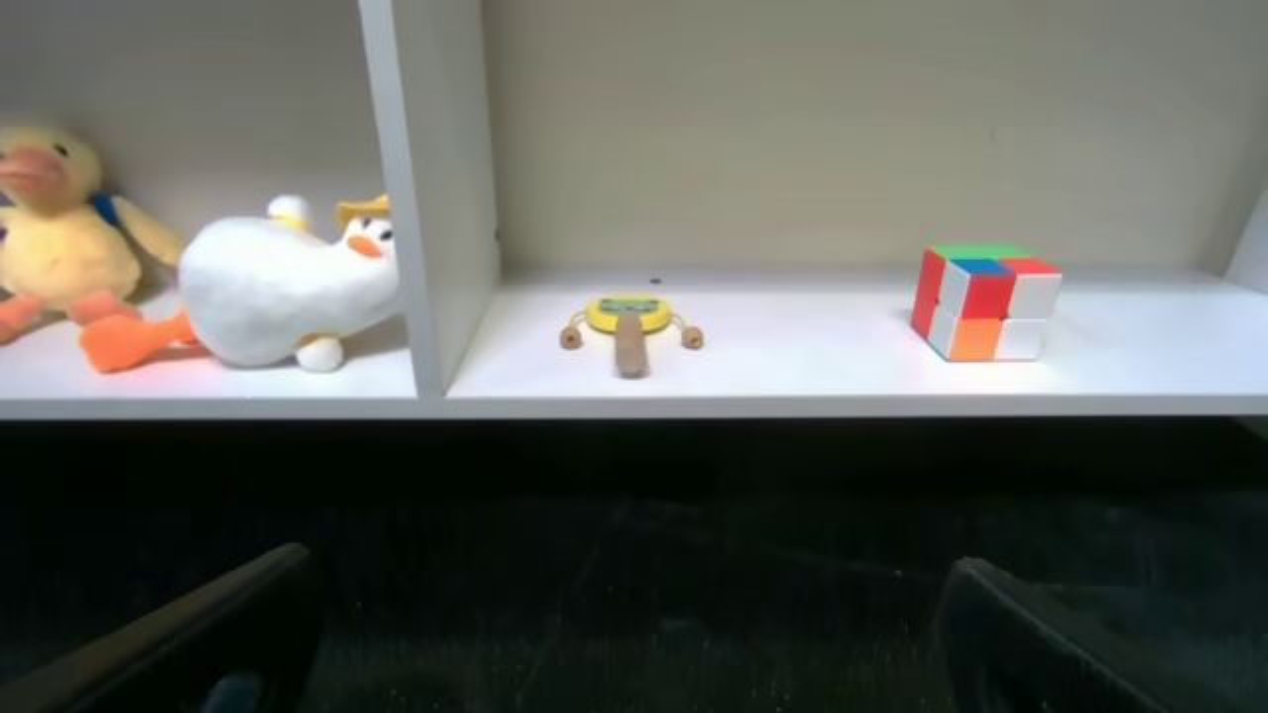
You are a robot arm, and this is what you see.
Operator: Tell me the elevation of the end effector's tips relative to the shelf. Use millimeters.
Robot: 91
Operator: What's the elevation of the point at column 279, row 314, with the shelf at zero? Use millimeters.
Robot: 29
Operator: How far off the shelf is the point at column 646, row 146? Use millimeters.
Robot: 86
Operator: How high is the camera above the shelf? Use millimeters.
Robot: 165
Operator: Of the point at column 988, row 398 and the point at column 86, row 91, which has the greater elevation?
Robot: point at column 86, row 91
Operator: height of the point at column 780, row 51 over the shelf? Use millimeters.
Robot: 146
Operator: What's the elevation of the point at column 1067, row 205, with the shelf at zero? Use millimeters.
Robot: 46
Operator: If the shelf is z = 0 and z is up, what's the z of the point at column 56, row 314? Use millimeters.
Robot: 0
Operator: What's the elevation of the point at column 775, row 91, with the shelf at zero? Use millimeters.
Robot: 122
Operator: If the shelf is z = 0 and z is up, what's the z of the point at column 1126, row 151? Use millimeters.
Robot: 85
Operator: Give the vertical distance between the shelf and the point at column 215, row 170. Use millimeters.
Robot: 72
